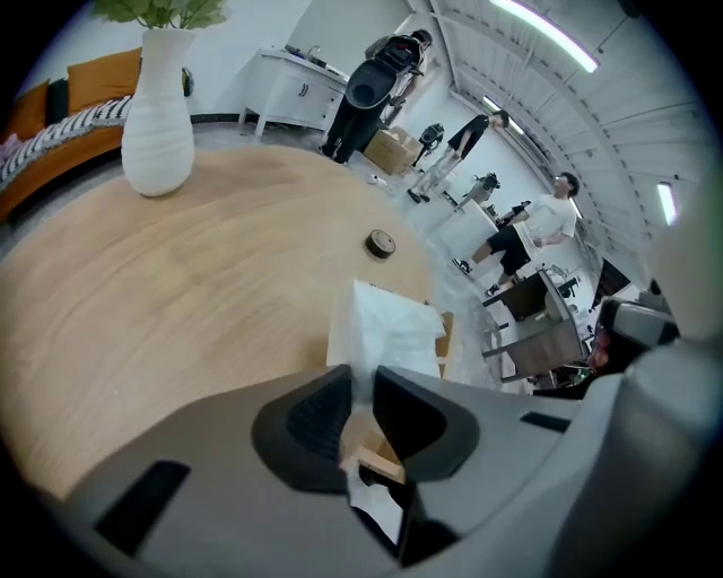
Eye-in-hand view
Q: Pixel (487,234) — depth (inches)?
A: 64.4 inches
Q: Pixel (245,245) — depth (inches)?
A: 7.0 inches
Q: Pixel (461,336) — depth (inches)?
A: 46.6 inches
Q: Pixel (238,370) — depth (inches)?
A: 4.7 inches
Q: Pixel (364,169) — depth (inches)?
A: 73.7 inches
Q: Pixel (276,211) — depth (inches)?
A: 8.9 inches
